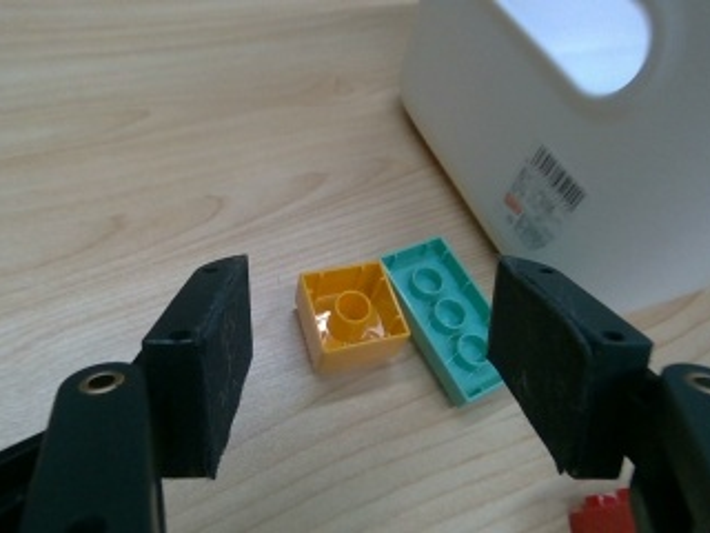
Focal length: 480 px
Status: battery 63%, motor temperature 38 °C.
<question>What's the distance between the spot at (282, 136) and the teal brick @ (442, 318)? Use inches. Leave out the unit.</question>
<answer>4.7</answer>
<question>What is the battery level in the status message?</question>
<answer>63%</answer>
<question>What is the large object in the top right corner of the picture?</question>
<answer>It is a white container with a rounded opening in its side and a barcode label.</answer>
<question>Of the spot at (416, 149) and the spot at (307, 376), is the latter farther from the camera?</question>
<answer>No</answer>
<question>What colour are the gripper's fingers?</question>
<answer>Black</answer>
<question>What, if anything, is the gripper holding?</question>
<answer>Nothing</answer>
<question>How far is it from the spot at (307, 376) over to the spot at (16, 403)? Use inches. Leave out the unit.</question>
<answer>3.8</answer>
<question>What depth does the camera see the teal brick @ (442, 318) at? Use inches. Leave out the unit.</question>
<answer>7.4</answer>
